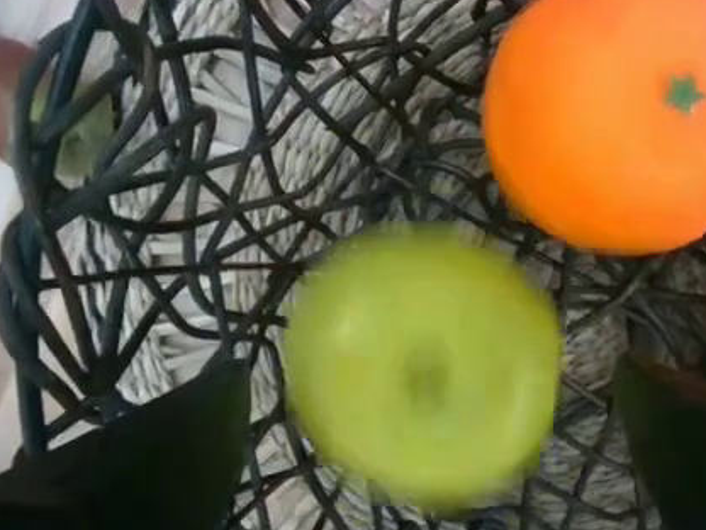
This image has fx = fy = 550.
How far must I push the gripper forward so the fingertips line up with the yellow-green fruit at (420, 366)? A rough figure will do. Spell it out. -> one inch
